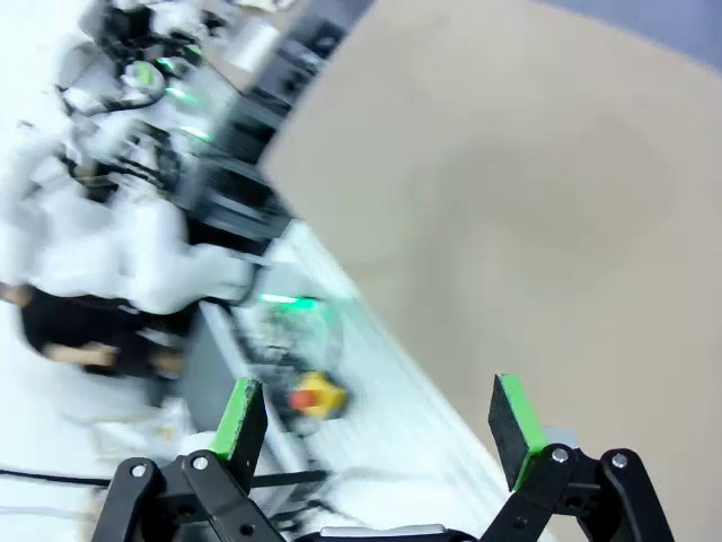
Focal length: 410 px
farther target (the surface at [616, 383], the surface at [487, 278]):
The surface at [487, 278]
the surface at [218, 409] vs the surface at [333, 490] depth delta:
11.6 in
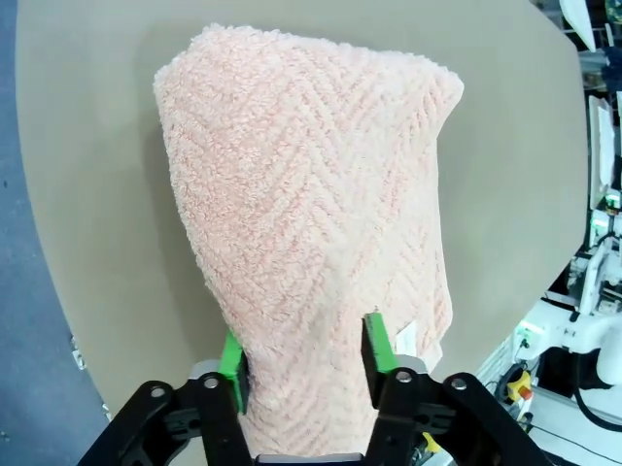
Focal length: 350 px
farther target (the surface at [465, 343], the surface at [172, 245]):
The surface at [465, 343]
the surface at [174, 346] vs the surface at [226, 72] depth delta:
2.6 in
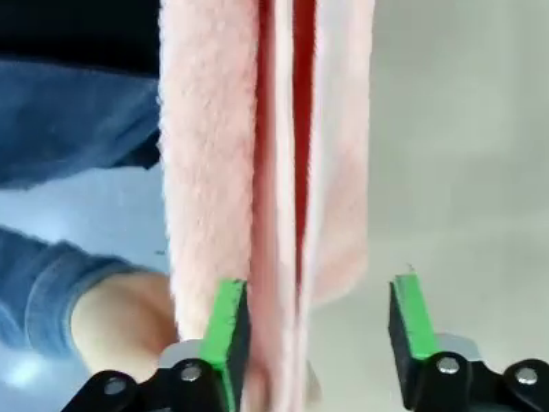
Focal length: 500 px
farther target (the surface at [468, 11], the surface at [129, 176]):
The surface at [129, 176]
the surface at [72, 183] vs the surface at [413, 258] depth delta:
52.8 in
